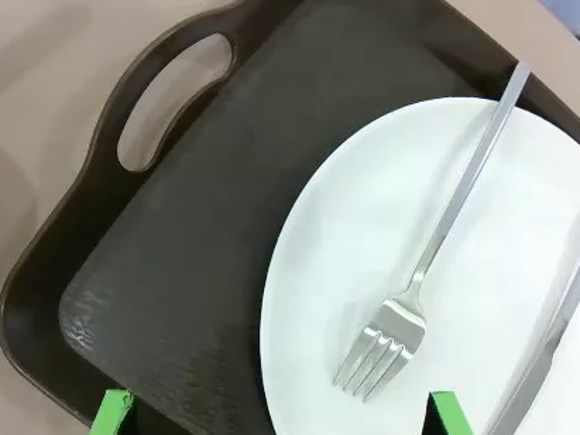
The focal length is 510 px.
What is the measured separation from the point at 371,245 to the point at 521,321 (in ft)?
0.320

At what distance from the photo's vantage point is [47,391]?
189mm

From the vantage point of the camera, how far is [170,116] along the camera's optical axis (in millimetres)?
259

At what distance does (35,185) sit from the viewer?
0.239 m

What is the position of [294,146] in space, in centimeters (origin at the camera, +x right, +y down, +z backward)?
(0.2, -3.7, -26.5)

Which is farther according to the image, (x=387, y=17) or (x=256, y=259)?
(x=387, y=17)

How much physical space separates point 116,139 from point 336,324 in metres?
0.133

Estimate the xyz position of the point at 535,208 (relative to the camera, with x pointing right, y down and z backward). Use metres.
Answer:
(0.139, -0.007, -0.269)

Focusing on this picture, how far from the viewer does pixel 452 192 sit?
25.7 centimetres

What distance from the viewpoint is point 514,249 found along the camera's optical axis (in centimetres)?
26.3

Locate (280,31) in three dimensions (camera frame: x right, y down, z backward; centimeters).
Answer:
(-0.6, -10.5, -27.7)

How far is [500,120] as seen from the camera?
265mm

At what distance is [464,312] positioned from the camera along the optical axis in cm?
25.1

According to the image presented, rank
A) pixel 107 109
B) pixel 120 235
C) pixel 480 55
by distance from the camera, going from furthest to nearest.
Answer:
pixel 480 55 → pixel 120 235 → pixel 107 109

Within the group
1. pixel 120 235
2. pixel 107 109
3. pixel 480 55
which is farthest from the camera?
pixel 480 55

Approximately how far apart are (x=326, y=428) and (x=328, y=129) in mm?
152

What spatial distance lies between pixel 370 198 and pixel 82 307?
0.148m

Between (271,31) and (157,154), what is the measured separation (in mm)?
95

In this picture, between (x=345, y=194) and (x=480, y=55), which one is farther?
(x=480, y=55)

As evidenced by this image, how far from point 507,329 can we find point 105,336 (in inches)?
8.13

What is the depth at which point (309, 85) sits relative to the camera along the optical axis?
27.3 cm

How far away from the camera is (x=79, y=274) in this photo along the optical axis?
0.231m
